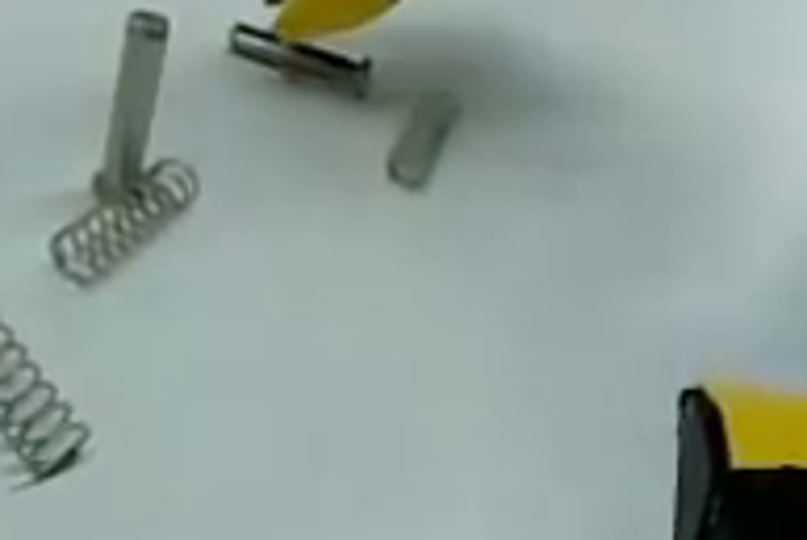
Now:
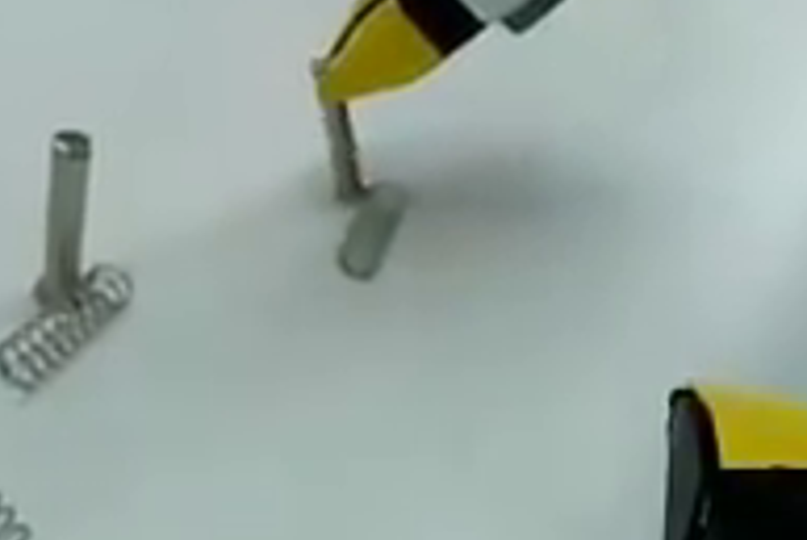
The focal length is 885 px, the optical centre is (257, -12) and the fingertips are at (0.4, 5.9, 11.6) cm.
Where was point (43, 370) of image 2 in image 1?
[102, 264]
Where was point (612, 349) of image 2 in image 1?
[652, 289]
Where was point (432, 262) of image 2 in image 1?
[481, 182]
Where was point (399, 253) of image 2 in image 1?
[448, 168]
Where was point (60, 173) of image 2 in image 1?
[133, 55]
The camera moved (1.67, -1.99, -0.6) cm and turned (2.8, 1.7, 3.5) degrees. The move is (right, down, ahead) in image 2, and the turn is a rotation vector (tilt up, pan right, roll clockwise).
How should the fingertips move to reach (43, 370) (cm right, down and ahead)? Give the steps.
Match in image 1: (102, 264)
Lens distortion: too large to triangulate
Depth ~ 23.2 cm
Right of the camera ~ -6.1 cm
Down from the camera ~ 10.9 cm
From the fingertips = (right, down, depth) - fingertips = (-6.1, 10.9, 23.2) - (0.4, 5.9, 11.6) = (-6.5, 5.0, 11.6) cm
Is that point where the fingertips would close? no
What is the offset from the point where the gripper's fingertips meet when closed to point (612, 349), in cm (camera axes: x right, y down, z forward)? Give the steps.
Match in image 1: (652, 289)
Lens distortion: too large to triangulate
Depth ~ 27.5 cm
Right of the camera ~ 12.5 cm
Down from the camera ~ 12.7 cm
From the fingertips = (right, down, depth) - fingertips = (12.5, 12.7, 27.5) - (0.4, 5.9, 11.6) = (12.1, 6.8, 15.9) cm
Is that point where the fingertips would close? no
